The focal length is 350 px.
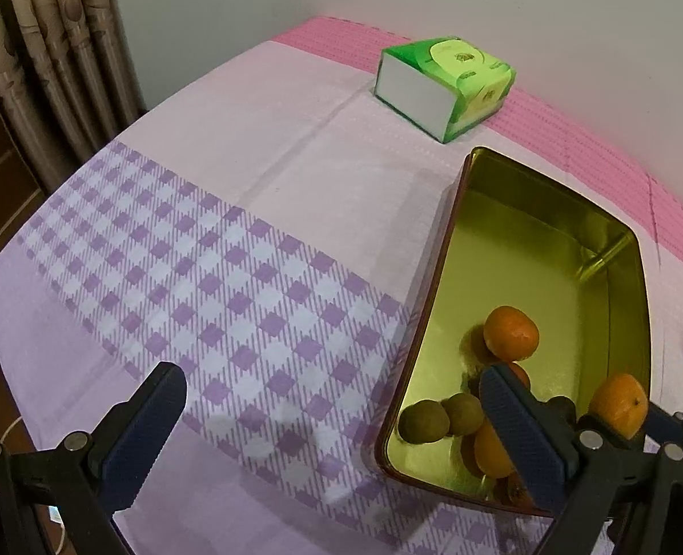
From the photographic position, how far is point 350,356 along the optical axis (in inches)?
8.27

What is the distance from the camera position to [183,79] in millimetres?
748

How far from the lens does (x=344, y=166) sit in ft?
0.930

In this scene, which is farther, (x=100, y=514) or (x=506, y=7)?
(x=506, y=7)

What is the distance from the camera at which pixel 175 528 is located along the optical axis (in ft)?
0.482

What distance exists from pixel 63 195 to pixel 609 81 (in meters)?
0.646

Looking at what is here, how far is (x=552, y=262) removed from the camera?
26.0 cm

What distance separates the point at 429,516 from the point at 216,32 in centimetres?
83.7

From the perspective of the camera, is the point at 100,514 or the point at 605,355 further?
the point at 605,355

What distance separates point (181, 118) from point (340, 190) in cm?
18.3

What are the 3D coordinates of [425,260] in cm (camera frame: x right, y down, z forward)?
(6.0, -1.2, 24.9)

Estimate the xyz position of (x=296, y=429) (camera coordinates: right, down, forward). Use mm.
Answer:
(-25, 86, 186)

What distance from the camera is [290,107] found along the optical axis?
0.318m

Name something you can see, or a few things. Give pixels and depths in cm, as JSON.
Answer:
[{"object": "tray", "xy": [524, 270], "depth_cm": 25.3}, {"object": "lilac checked cloth", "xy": [221, 275], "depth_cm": 22.5}, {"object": "held orange", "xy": [617, 403], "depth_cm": 13.1}]

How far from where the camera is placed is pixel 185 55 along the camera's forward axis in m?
0.673

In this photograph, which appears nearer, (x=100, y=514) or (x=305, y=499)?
(x=100, y=514)

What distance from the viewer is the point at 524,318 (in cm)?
19.7

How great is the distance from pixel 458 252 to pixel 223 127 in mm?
236
